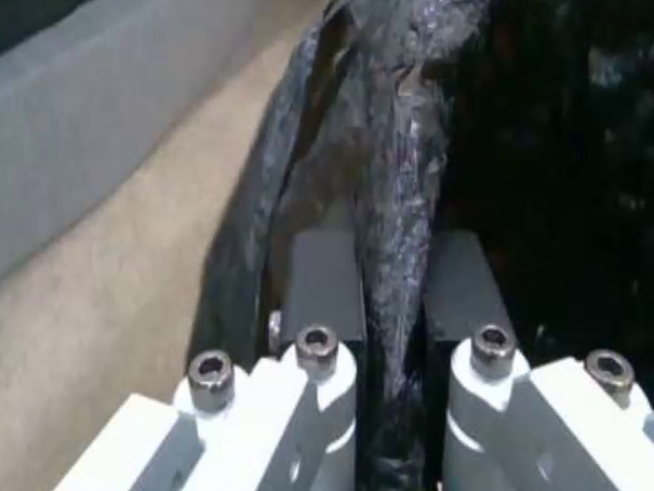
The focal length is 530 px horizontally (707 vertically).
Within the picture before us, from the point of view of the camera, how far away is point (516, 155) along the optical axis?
7.42 inches

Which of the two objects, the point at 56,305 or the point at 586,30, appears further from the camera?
the point at 56,305

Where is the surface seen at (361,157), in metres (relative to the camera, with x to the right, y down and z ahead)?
(0.008, -0.015, 0.118)

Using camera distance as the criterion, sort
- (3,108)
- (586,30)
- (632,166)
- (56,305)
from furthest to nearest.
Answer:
(56,305)
(3,108)
(632,166)
(586,30)

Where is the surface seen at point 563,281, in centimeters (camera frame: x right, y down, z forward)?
(10.3, 1.2, 23.0)

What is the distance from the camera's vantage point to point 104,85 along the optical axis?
0.617 meters

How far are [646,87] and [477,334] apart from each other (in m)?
0.137

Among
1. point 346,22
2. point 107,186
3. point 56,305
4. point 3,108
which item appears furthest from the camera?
point 107,186

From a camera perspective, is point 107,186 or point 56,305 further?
point 107,186

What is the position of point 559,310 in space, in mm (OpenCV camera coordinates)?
(102, 22, 233)

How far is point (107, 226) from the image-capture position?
0.658 m

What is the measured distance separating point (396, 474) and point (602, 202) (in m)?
0.154

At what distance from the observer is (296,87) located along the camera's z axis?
141 millimetres

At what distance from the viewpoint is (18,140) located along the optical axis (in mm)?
532

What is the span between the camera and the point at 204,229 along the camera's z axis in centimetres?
68.9

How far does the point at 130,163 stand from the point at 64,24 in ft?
0.595

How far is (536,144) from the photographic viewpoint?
18.9cm

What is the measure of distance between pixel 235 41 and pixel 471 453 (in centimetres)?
88.1

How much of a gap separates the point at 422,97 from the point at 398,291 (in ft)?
0.094

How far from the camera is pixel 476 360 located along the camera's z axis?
0.091 m

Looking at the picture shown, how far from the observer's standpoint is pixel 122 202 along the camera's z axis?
68.6 centimetres

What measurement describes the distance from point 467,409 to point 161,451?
49 mm
